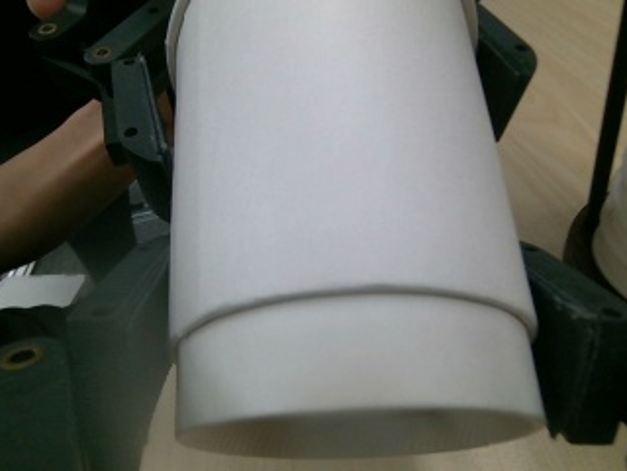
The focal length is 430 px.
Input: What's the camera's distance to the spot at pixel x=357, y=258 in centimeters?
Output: 5.2 cm
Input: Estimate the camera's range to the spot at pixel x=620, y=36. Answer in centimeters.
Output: 15.2 cm
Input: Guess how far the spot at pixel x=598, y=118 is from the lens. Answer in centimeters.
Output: 27.4 cm
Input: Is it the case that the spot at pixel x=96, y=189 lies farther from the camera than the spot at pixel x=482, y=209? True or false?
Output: true
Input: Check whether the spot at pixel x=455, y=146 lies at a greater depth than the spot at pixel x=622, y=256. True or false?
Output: false
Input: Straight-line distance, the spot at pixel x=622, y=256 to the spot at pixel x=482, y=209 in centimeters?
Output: 14.2 cm
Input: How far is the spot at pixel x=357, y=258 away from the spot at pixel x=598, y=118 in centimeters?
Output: 29.2 cm
